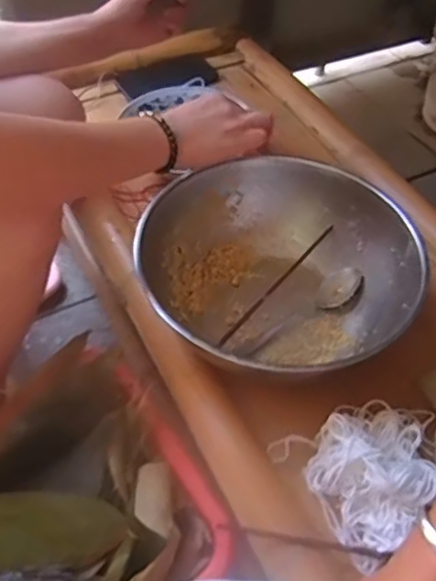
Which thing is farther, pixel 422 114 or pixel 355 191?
pixel 422 114

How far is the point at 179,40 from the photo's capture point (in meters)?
1.126

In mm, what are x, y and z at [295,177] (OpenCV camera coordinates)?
(95, -139, 791)

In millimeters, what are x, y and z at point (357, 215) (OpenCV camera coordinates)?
(171, -92, 784)

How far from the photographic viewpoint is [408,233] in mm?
734

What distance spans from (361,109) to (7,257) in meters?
1.164

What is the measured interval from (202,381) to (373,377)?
0.185m

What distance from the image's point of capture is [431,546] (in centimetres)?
37.6

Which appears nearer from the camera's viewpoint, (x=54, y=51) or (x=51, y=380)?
(x=51, y=380)

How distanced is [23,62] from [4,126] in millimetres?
314

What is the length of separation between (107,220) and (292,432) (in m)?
0.361

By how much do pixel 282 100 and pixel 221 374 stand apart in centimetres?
56.5

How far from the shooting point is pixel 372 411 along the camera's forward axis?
67.9cm

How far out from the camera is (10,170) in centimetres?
58.4

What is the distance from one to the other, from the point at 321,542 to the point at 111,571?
24.2 cm

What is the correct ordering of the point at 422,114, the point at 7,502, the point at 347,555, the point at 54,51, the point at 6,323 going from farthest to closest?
the point at 422,114, the point at 54,51, the point at 7,502, the point at 6,323, the point at 347,555

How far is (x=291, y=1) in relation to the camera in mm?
1641

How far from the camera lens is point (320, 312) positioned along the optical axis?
0.787 metres

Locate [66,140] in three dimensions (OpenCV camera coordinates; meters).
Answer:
(-0.137, -0.136, 0.599)

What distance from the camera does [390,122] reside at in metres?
1.553

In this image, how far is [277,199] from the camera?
809 mm

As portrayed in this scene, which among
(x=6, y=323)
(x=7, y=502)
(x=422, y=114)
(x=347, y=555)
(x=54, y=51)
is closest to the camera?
(x=347, y=555)

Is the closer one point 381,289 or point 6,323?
point 6,323
